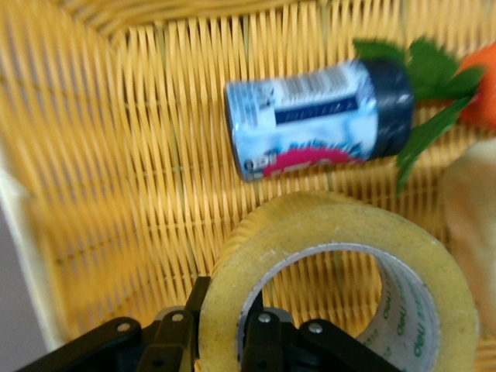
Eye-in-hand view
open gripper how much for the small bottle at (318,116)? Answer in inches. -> 1.6 inches
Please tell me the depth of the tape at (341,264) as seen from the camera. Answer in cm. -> 18.3 centimetres
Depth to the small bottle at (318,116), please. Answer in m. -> 0.123 metres
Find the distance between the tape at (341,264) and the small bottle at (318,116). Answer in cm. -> 10.1 centimetres
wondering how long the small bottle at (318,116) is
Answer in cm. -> 7.9 centimetres
